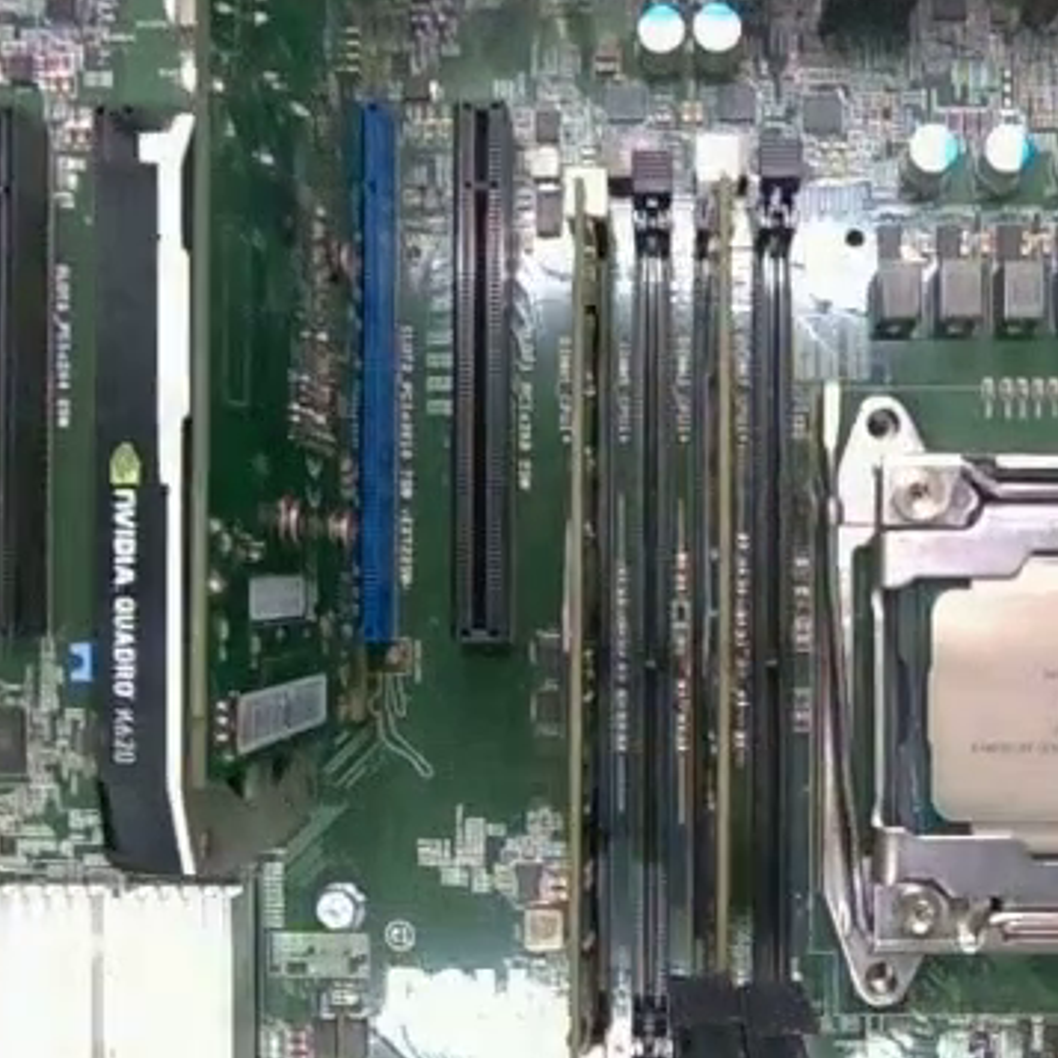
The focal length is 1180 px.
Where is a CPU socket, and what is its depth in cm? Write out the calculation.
Pixel: (1053, 774)
Edges: (1055, 457), (1055, 952)
Size in pixels = 952 - 457 = 495 px
Real size ≈ 8.3 cm
Distance = focal length · real size / size in pixels = 1180 · 8.3 / 495 = 19.8 cm
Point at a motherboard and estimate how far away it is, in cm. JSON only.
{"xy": [505, 446], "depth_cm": 19.9}
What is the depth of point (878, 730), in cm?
19.7
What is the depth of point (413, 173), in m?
0.203
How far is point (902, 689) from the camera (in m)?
0.196
